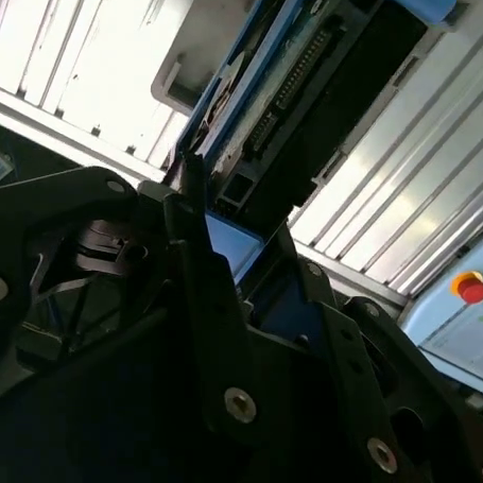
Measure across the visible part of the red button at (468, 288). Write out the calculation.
True size ≈ 3.5 cm
Edges: (468, 272), (468, 304)
Apparent size = 304 - 272 = 32 px
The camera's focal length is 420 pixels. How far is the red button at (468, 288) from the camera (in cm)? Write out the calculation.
Depth = focal length · true size / apparent size = 420 · 3.5 / 32 = 45.9 cm
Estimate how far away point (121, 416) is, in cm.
6.2
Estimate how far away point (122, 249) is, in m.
0.107
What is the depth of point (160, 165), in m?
0.440
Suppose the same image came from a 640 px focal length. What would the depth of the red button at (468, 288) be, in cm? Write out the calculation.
Depth = focal length · true size / apparent size = 640 · 3.5 / 32 = 70.0 cm
